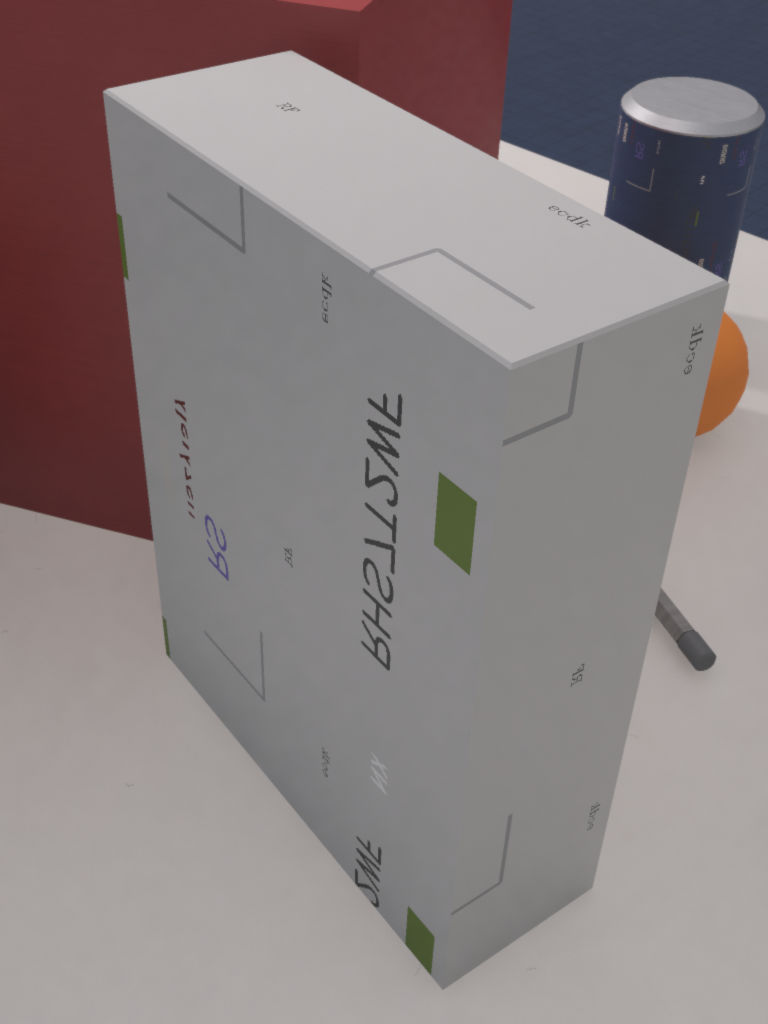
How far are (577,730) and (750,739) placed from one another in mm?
140

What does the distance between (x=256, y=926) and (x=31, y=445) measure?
0.726 feet

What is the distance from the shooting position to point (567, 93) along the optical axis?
265.3cm

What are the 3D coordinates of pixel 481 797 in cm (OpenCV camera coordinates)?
(2.4, 7.0, 30.7)

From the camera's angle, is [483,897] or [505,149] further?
[505,149]

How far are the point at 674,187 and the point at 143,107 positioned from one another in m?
0.323

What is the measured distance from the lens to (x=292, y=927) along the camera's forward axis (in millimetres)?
371

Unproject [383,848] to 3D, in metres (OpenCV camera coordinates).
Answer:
(0.000, 0.096, 0.354)

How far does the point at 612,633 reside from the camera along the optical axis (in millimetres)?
303

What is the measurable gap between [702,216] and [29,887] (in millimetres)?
411

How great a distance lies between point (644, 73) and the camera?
276.4cm

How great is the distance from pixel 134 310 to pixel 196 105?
0.068 m

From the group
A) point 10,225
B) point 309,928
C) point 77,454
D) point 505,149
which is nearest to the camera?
point 309,928

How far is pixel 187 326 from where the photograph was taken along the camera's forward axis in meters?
0.336

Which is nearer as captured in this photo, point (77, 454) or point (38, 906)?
point (38, 906)

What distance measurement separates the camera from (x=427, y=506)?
0.875ft

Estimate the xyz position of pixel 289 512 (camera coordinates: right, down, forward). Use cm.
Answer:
(-2.5, 0.0, 32.5)

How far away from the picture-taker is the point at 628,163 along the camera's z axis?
0.581 m

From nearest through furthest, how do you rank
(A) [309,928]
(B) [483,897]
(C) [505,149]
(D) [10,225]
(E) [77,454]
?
(B) [483,897], (A) [309,928], (D) [10,225], (E) [77,454], (C) [505,149]

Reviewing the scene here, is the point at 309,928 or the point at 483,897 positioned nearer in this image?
the point at 483,897

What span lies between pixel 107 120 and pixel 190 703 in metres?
0.203

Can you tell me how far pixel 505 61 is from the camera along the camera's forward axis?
544 millimetres

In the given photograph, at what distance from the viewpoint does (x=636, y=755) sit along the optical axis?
0.427m
